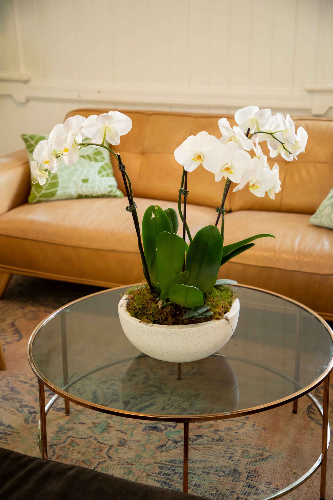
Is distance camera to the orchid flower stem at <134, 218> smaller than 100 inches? yes
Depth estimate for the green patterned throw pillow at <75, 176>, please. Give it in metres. It's roughly 3.152 metres from the lens.
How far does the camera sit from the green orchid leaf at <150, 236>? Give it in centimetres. 178.9 centimetres or so.
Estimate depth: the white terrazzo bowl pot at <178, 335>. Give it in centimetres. Close to 169.4 centimetres.
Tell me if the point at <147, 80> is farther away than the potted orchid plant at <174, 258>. yes
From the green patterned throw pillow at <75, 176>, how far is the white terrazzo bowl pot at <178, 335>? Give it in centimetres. That's roughly 161.5 centimetres.
